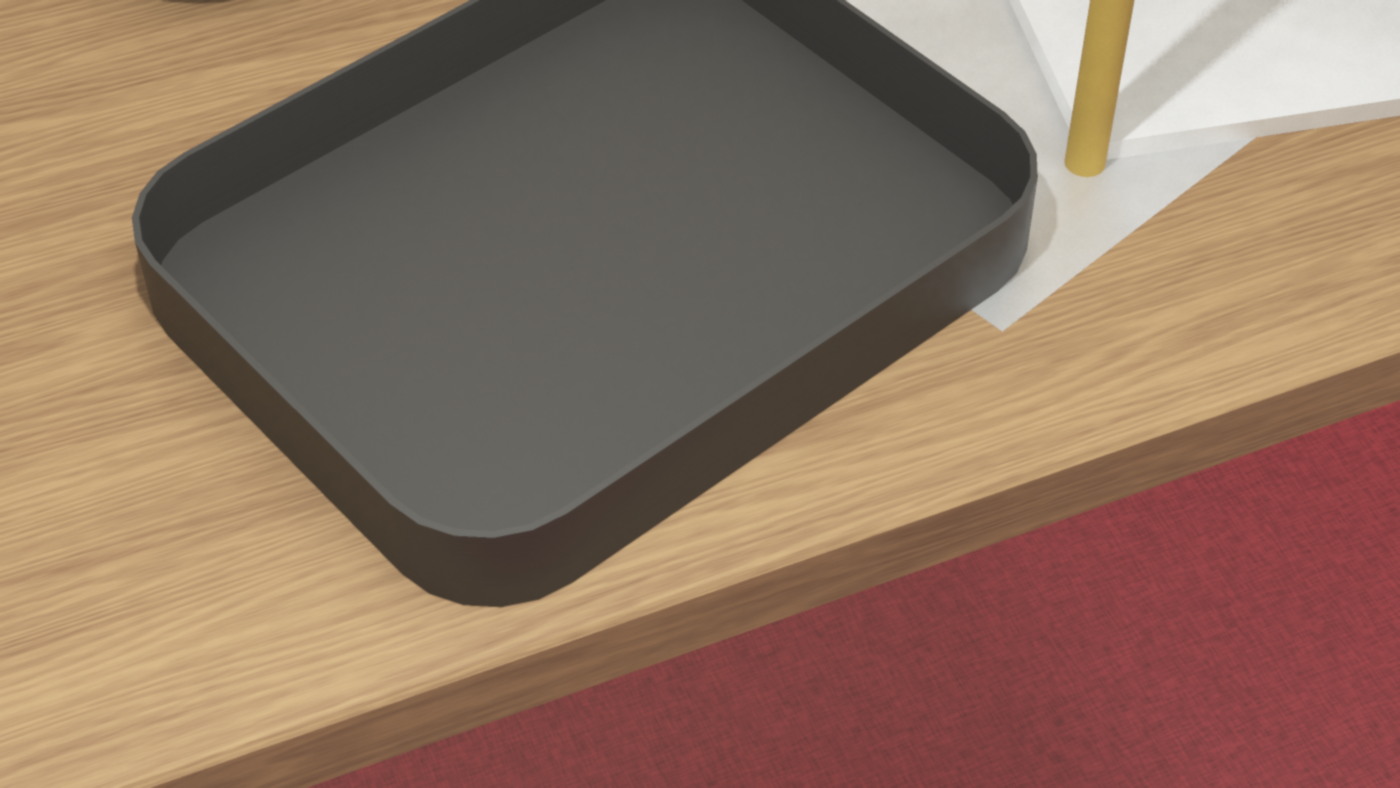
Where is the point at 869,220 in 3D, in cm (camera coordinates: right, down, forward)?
(5.5, -5.6, 75.8)

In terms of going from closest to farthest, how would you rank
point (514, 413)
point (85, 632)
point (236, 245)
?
1. point (85, 632)
2. point (514, 413)
3. point (236, 245)

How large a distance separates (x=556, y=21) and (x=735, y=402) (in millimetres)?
210

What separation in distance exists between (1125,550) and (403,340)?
3.925 ft

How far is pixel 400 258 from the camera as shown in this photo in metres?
0.746

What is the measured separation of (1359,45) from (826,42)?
0.605 feet

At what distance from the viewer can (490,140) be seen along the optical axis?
783 millimetres

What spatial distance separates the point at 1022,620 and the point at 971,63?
3.376 ft

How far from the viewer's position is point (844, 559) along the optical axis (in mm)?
682

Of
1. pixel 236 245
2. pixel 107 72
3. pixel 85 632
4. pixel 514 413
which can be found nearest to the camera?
pixel 85 632

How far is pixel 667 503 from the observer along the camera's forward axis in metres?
0.676

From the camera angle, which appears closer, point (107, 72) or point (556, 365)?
point (556, 365)

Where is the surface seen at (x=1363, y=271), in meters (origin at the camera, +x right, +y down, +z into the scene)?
(0.212, -0.039, 0.747)

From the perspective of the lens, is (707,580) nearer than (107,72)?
Yes

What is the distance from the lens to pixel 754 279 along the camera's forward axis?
2.428 feet

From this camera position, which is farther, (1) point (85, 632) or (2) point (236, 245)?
(2) point (236, 245)

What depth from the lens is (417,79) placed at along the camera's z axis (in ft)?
2.584

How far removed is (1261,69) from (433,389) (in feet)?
1.008

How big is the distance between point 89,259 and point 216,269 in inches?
1.70

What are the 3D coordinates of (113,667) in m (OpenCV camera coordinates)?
(-0.163, 0.076, 0.647)

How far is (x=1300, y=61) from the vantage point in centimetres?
80.1

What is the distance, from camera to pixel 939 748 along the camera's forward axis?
171.3 cm

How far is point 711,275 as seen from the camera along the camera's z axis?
741 millimetres
